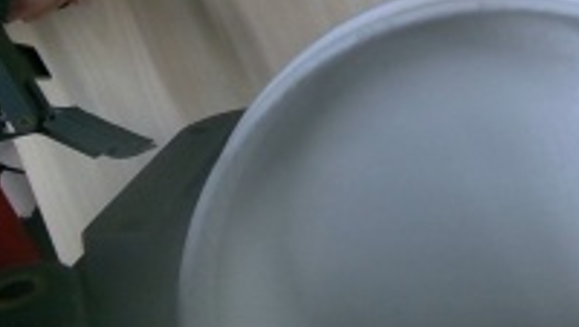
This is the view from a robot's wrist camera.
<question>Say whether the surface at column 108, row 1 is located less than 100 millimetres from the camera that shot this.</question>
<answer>no</answer>
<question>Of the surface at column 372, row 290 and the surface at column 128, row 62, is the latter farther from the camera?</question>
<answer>yes</answer>
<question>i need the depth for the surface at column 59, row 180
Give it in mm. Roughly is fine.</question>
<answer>around 382 millimetres</answer>
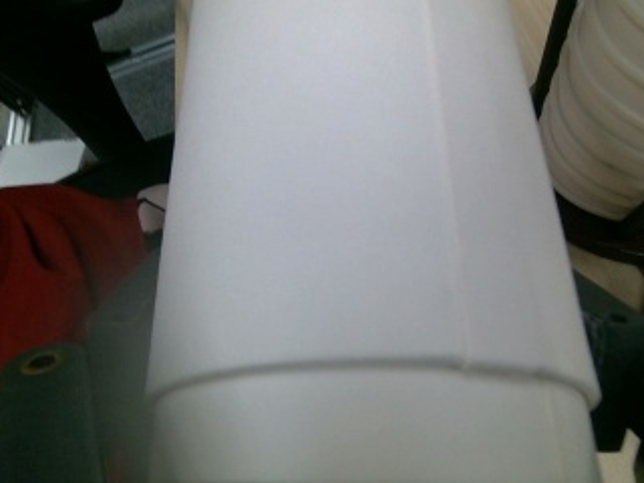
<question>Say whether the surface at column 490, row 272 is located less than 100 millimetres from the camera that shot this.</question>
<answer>yes</answer>
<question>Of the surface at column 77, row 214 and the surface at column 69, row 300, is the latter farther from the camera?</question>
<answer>no</answer>
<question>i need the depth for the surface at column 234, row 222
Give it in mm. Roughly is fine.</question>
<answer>around 64 millimetres</answer>
